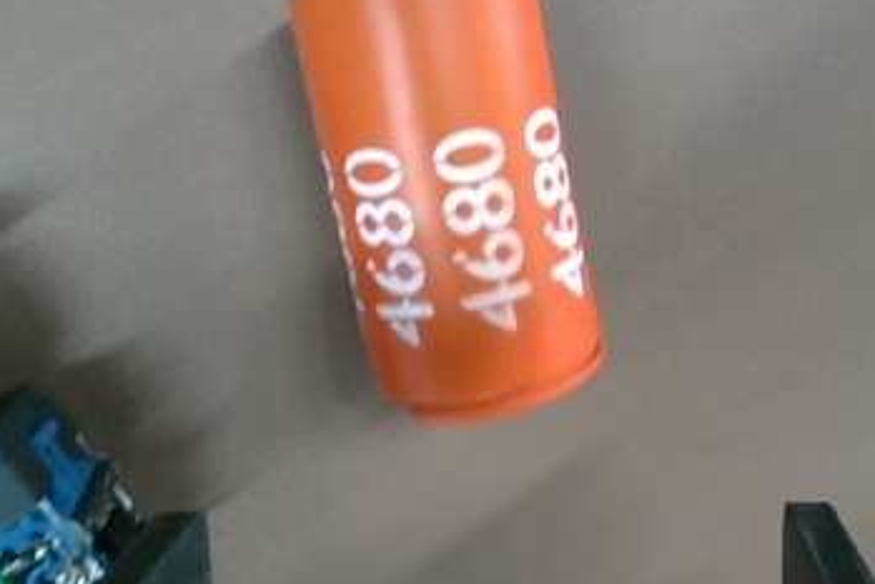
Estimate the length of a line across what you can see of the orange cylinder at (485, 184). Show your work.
True size ~ 4.2 cm
Edges: (335, 212), (566, 169)
Apparent size = sqrt((566 - 335)**2 + (212 - 169)**2) = 235 px
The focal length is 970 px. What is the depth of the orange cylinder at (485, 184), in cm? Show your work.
Distance from the camera = focal length * true size / apparent size = 970 * 4.2 / 235 = 17.3 cm
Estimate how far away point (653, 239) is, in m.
0.22
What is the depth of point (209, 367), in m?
0.20
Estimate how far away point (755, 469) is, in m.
0.23
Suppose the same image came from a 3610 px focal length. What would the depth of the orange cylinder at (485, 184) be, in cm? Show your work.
Distance from the camera = focal length * true size / apparent size = 3610 * 4.2 / 235 = 64.5 cm
